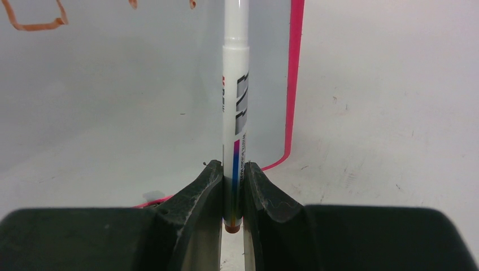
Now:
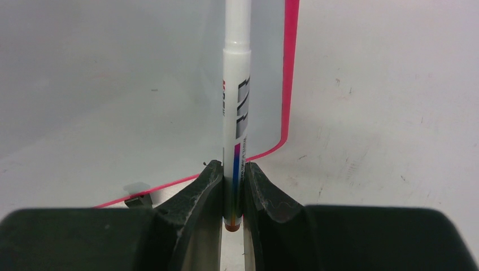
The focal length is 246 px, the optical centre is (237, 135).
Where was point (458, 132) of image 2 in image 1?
[447, 144]
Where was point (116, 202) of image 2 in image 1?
hidden
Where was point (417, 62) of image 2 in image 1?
[406, 81]
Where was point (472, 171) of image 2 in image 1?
[462, 180]
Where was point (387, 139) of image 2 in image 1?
[381, 150]
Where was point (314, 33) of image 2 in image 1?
[312, 56]
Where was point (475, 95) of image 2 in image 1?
[460, 110]
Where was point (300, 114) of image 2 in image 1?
[302, 128]
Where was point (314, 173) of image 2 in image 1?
[315, 182]
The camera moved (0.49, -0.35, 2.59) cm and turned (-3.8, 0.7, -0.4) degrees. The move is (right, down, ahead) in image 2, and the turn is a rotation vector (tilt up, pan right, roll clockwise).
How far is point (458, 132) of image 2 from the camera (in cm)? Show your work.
Same point in image 1: (447, 144)
Lens distortion: small
With the camera's turn undone = (447, 144) rotated by (3.8, -0.7, 0.4) degrees = (442, 129)
Disparity in x = 442 − 458 = -16 px
Pixels from centre = 442 − 237 = 205 px
Depth = (focal length × move right − pixels from centre × move ahead) ÷ disparity = (246 × 0.49 − 205 × 2.59) ÷ (-16) = (120.54 − 530.95) ÷ (-16) = -410.41 ÷ (-16) = 25.7 cm
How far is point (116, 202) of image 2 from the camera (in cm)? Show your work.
Same point in image 1: hidden, so can't triangulate
Estimated depth ≈ 21.7 cm
